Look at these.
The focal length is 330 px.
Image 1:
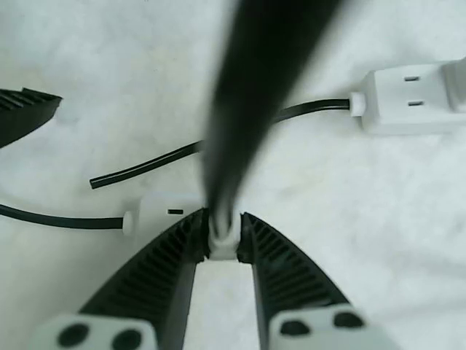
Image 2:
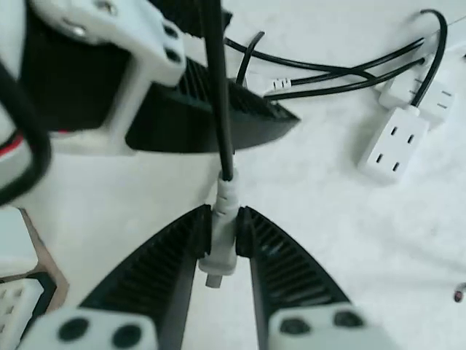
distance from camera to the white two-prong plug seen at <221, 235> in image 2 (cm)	13.3
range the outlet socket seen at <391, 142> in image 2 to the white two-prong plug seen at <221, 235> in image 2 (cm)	16.9
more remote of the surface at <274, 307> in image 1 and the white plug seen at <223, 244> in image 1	white plug seen at <223, 244> in image 1
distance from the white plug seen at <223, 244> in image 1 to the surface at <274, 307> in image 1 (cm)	4.4
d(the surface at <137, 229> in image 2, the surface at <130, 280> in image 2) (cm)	14.9
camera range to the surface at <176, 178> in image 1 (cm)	16.9
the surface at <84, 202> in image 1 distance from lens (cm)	17.0
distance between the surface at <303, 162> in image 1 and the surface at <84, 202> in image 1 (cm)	11.3
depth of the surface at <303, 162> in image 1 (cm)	16.6
